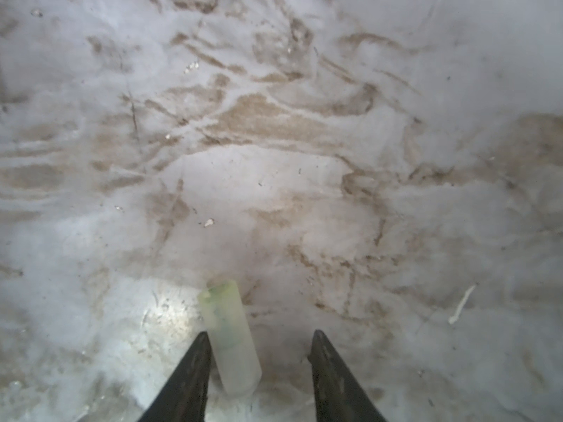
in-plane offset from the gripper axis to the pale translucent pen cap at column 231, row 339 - 1.3 cm left / 0.1 cm up.
